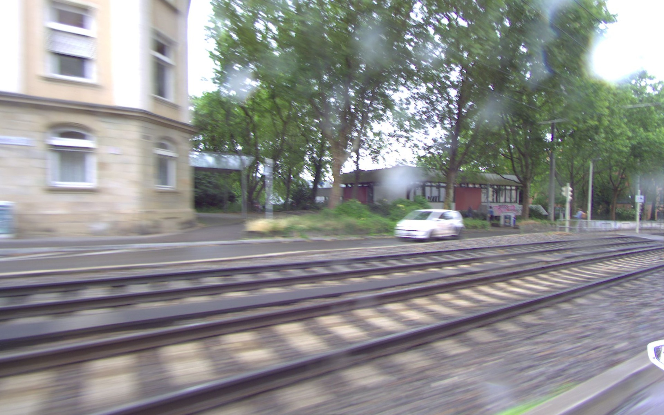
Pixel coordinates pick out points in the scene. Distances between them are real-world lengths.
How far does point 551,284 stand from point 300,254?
6.26m

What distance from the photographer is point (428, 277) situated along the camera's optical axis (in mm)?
7600

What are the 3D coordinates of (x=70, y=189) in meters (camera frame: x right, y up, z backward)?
(-9.66, 0.73, -12.43)

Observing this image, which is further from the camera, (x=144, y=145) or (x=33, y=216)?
(x=144, y=145)

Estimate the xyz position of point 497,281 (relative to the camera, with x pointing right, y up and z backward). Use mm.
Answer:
(3749, -1574, -7822)

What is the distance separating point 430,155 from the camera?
3014 centimetres

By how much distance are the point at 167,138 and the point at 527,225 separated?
91.7 ft

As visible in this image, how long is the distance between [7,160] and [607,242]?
82.8ft

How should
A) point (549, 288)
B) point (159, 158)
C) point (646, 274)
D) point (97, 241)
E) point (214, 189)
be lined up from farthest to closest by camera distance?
point (214, 189) → point (159, 158) → point (97, 241) → point (646, 274) → point (549, 288)

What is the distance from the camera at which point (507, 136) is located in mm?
30692

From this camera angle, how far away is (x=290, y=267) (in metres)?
8.33

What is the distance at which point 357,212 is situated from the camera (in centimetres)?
2001

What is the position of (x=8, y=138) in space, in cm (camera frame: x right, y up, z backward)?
(-1108, 235, -1155)

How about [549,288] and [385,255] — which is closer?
[549,288]

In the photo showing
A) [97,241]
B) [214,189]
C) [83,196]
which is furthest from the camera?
[214,189]

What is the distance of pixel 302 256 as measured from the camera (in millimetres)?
9706

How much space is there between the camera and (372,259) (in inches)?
388

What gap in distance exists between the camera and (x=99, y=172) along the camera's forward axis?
42.4 feet

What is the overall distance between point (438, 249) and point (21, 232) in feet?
47.1

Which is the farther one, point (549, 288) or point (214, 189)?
point (214, 189)

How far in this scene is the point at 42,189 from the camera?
12079 mm

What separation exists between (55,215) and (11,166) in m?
1.99

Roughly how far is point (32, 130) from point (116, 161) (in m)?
2.60
